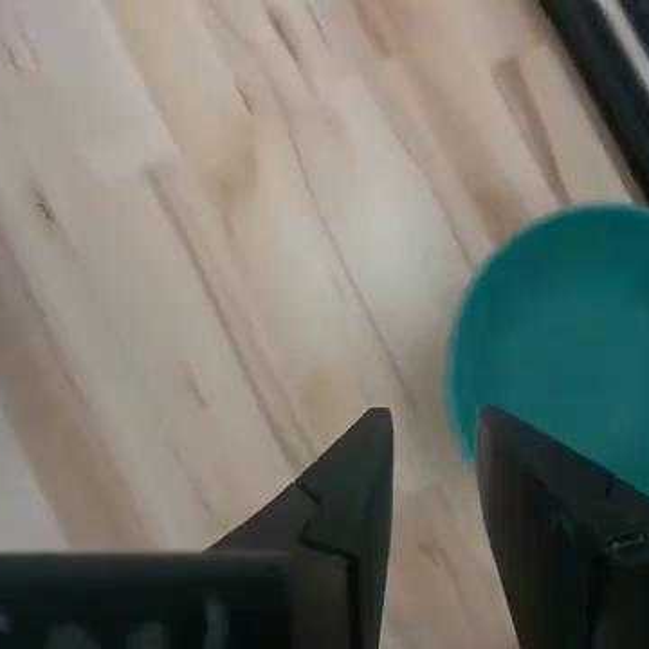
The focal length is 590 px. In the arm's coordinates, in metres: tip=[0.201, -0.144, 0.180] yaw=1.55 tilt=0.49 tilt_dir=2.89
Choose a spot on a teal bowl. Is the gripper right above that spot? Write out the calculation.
Teal bowl: at (613, 336)
Where the gripper would land: (352, 407)
Gap right in the picture ≈ 0.132 m
Gap up in the picture ≈ 0.036 m
Picture right, in the arm's axes = (cos(yaw), sin(yaw)) = (cos(1.55), sin(1.55)) = (0.021, 1.000)
Picture up, in the arm's axes = (-sin(yaw), cos(yaw)) = (-1.000, 0.021)
Move = gap right × picture right + gap up × picture up = 0.132 × (0.021, 1.000) + 0.036 × (-1.000, 0.021) = (-0.033, 0.133) m
Goal = tip + move = (0.201, -0.144) + (-0.033, 0.133) = (0.168, -0.011) m
Length of the move = √((-0.033)² + 0.133²) = 0.137 m
Lined up (within 0.02 m)? 0.137 ≥ 0.02, so no
